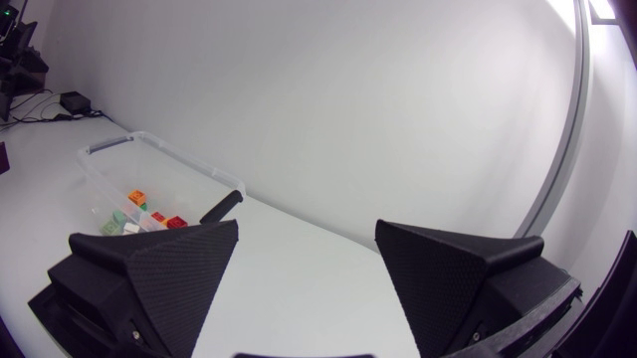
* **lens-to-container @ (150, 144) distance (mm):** 384
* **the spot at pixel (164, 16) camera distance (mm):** 538
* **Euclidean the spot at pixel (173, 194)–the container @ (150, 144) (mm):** 116
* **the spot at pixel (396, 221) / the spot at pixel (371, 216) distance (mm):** 81
